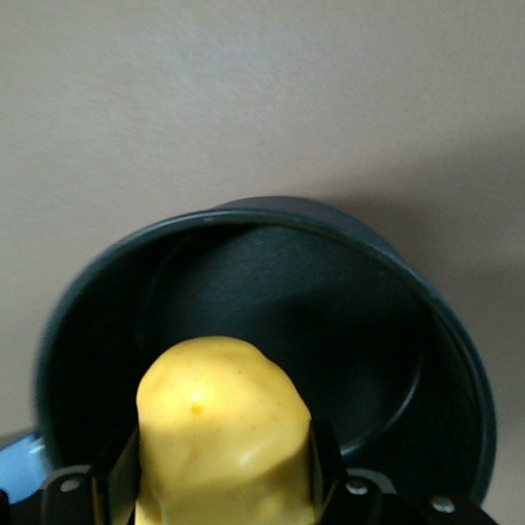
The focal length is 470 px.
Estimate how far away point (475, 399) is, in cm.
16.1
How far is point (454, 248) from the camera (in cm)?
22.1
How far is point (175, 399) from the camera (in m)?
0.14
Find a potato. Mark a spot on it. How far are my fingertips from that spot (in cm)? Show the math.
Where the fingertips would meet: at (229, 444), depth ≈ 16.4 cm
Potato: at (223, 414), depth ≈ 14.0 cm
Ahead = object depth − fingertip depth = 14.0 − 16.4 = -2.4 cm
Right of the fingertips ≈ 0.0 cm
Down from the fingertips ≈ -1.8 cm
Total distance = √(ahead² + right² + down²) = √((-2.4)² + 0.0² + (-1.8)²) = 3.0 cm
